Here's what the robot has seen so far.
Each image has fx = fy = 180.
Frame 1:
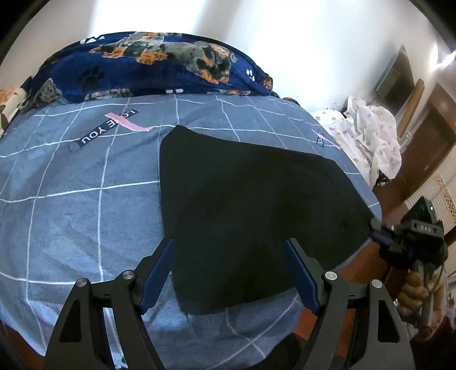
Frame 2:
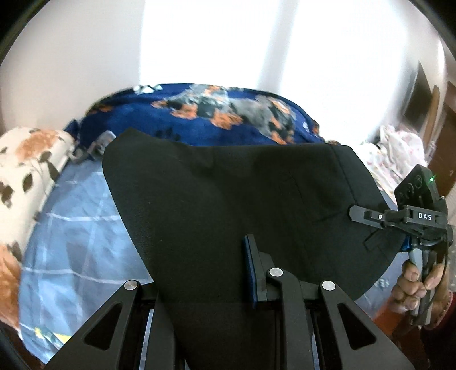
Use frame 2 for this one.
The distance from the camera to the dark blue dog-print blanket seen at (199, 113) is 41cm.
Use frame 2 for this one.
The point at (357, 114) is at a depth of 73cm.
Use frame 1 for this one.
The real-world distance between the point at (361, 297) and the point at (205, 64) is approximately 54cm.
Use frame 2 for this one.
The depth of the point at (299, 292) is 7cm.
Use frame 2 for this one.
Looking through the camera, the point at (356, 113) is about 73cm away.
